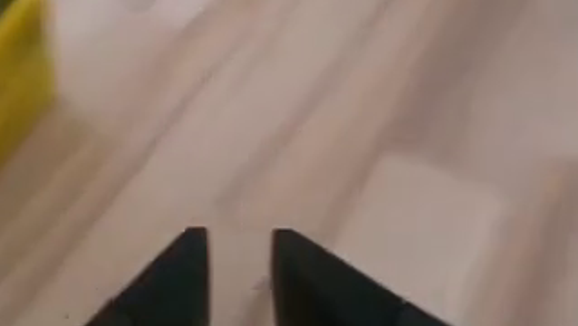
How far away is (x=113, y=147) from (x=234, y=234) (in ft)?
0.193

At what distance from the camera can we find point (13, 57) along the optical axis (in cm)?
18.2

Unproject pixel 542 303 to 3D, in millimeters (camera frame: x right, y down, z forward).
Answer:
(73, 41, 188)

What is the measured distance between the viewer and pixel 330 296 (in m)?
0.079

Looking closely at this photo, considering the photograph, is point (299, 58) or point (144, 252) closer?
point (144, 252)

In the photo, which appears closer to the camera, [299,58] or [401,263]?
[401,263]

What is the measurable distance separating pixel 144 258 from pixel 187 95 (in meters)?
0.071

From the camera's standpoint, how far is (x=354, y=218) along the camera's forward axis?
201 mm

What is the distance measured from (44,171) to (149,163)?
0.040m

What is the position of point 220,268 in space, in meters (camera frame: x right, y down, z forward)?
(-0.023, 0.034, 0.188)

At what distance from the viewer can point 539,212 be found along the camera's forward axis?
205mm

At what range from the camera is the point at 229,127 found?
221 millimetres

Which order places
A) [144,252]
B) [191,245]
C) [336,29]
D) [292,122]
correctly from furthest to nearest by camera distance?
[336,29]
[292,122]
[144,252]
[191,245]

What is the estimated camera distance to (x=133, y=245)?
19.1 centimetres

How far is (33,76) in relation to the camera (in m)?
0.201

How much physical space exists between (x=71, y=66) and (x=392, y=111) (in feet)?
0.430

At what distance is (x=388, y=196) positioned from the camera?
0.206m

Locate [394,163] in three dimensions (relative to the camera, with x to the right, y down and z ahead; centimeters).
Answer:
(3.5, 0.0, 21.4)

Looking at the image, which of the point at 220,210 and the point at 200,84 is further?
the point at 200,84

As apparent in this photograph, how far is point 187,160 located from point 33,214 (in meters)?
0.058

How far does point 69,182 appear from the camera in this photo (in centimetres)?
20.4

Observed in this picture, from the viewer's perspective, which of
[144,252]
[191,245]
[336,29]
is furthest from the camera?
[336,29]

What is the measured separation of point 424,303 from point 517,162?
0.064 metres
